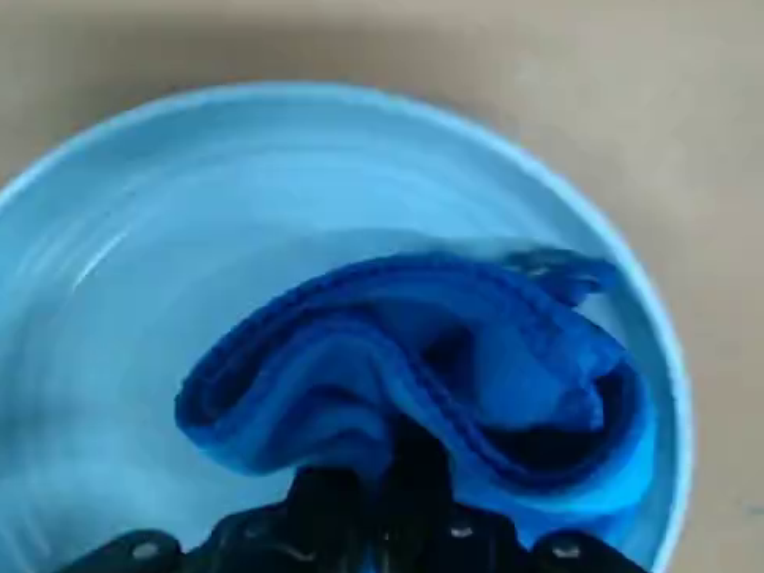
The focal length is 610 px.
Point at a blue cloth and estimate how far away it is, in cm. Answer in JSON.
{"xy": [474, 349], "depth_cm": 14.4}
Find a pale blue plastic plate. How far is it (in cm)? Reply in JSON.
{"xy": [71, 308], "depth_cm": 15.6}
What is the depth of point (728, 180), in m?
0.16
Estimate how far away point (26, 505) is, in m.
0.17
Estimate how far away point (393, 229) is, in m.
0.16
